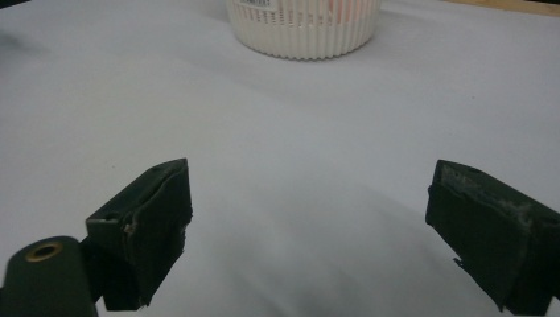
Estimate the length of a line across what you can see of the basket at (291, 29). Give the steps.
Real span ≈ 13.0 cm
Opposite edges: (234, 29), (373, 29)
Span in pixels = 373 - 234 = 139 px
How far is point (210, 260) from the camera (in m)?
0.138
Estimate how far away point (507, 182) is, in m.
0.153
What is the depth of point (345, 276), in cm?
12.7
